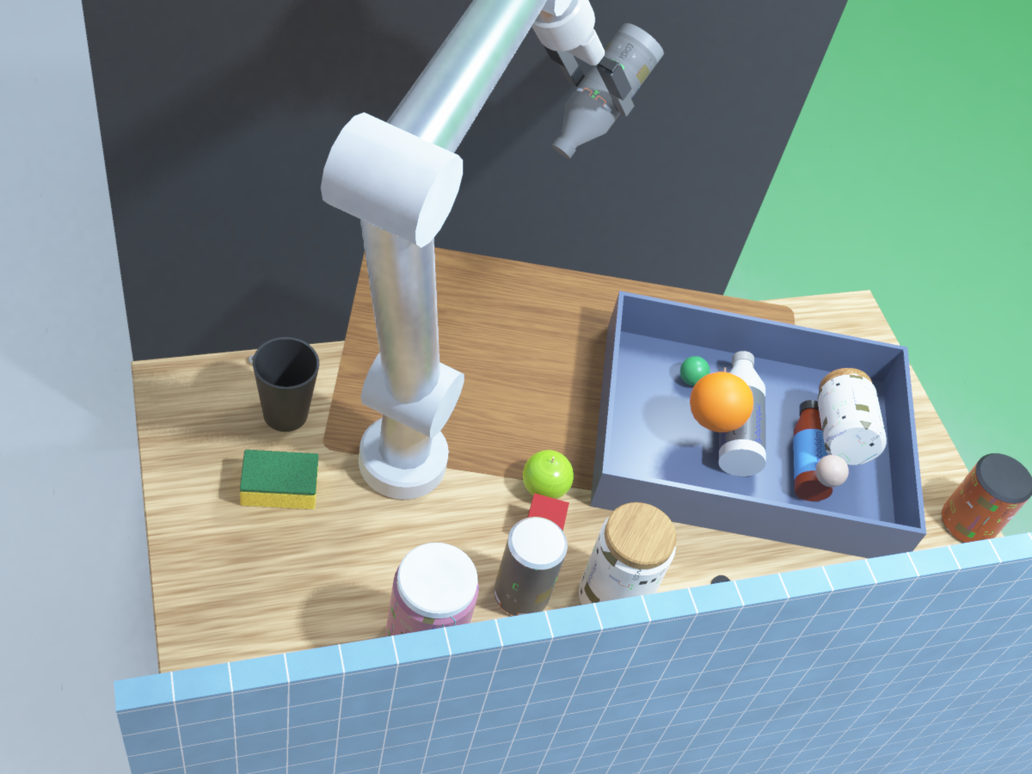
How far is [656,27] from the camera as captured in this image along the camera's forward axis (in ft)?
5.91

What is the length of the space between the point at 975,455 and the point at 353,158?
1.96 m

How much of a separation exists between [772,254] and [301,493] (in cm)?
170.3

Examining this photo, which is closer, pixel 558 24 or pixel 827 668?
pixel 827 668

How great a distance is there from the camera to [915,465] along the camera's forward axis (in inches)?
61.68

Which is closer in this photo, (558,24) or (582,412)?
(558,24)

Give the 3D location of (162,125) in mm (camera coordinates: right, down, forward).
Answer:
(-488, -362, 1723)

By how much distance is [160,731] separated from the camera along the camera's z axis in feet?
2.66

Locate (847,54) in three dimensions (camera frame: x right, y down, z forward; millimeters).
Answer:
(904, -906, 3398)

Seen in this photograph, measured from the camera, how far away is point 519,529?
4.484ft

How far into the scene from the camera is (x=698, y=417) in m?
1.55

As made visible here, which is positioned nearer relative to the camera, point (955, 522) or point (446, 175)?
point (446, 175)

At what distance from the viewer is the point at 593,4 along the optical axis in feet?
5.71

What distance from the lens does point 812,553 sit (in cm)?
155.3

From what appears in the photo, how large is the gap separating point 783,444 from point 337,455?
1.920 ft

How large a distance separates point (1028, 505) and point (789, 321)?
1.04m

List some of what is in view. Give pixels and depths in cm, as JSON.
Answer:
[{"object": "ball", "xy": [694, 370], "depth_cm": 165.7}, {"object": "can", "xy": [987, 498], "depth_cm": 152.4}]

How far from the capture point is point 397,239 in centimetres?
106.7
